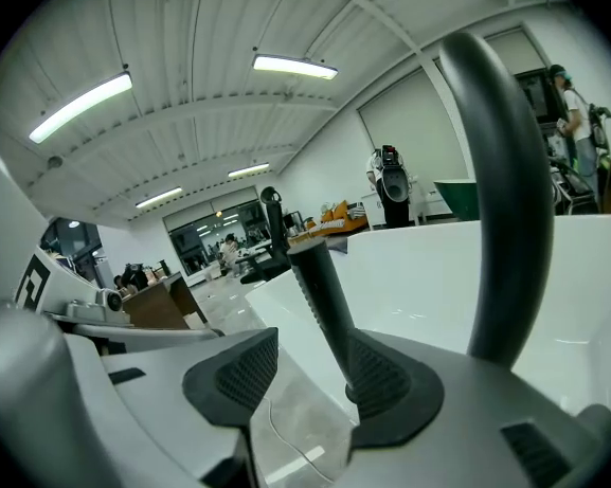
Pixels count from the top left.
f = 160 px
1. From this vantage point, how far off is point [272, 283]?
a. 66 cm
b. 107 cm
a.
2. Depth-wise, how much farther is point [359, 203] than point [391, 248]?
a. 138 cm
b. 285 cm
c. 198 cm
b.
3. What is the depth value of point [247, 229]?
a. 891 cm
b. 282 cm
c. 502 cm
d. 1583 cm
c.
4. Which sits closer to the camera, point [453, 199] or point [340, 137], in this frame?
a. point [453, 199]
b. point [340, 137]
a.
5. Estimate the distance that separates point [453, 199] and point [359, 203].
a. 215 cm
b. 428 cm
a.
6. Please tell me the depth of point [299, 239] as seen from the camera.
a. 553 cm
b. 328 cm
b.
7. Compute the norm of the vector from point [272, 283] to point [340, 137].
a. 698 cm
b. 390 cm
c. 122 cm
d. 218 cm
b.
